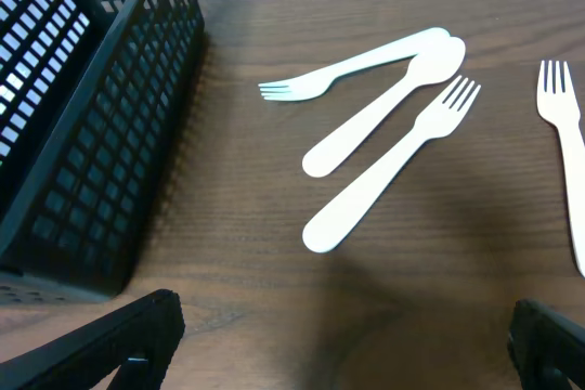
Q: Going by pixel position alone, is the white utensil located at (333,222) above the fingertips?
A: Yep.
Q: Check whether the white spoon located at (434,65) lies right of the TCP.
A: Yep
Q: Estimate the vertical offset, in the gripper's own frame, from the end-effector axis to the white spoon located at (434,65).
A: Nudge it 48 mm up.
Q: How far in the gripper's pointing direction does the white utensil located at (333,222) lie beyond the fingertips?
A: Around 116 mm forward.
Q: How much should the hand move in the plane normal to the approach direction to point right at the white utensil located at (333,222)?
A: The alignment correction needed for the white utensil located at (333,222) in the end effector's frame is 7 mm to the left and 34 mm down.
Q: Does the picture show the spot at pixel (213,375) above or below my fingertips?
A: The spot at pixel (213,375) appears below the fingertips in the picture.
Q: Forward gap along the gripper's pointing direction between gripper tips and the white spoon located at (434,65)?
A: The white spoon located at (434,65) is 221 mm ahead.
